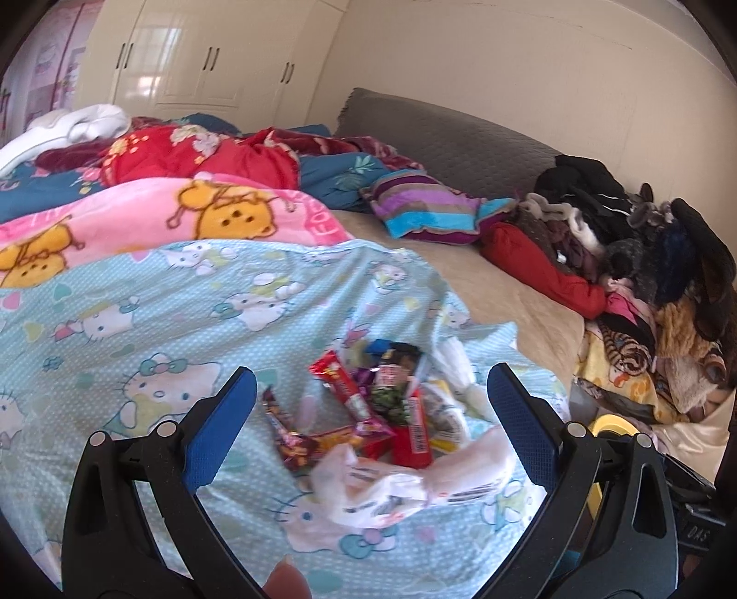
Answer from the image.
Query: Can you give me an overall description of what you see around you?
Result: I'm looking across a bed in a bedroom, with a pile of colorful packets and a white plastic bag on a light blue cartoon-print cloth in front of me. Behind that are rumpled bright blankets, a striped pillow and a grey headboard, with a heap of clothes on the right. Pale cabinets with dark handles stand along the back wall.
Query: Of the two, the spot at column 367, row 503 and the spot at column 511, row 113, which one is farther back? Answer in JSON.
Result: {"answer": "spot at column 511, row 113"}
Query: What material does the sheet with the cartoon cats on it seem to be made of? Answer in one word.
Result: Fabric
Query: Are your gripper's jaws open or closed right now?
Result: Open
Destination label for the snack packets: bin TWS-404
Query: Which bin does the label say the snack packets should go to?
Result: Bin TWS-404
